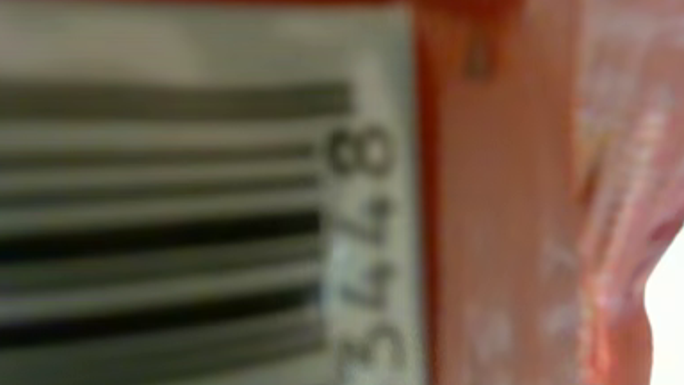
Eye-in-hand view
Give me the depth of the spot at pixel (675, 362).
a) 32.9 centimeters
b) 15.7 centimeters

a

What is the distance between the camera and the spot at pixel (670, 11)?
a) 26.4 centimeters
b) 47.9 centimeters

a

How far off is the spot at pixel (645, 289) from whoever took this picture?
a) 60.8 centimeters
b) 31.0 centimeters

b

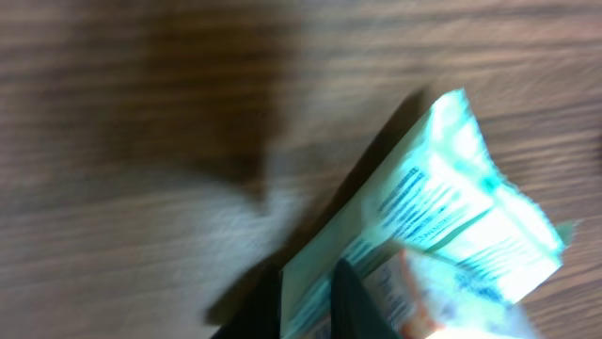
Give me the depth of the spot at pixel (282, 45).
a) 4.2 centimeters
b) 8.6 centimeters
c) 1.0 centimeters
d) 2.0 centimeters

b

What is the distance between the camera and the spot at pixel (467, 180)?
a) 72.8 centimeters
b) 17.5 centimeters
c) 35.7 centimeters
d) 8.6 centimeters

d

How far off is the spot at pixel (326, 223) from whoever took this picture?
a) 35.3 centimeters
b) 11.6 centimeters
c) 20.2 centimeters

b

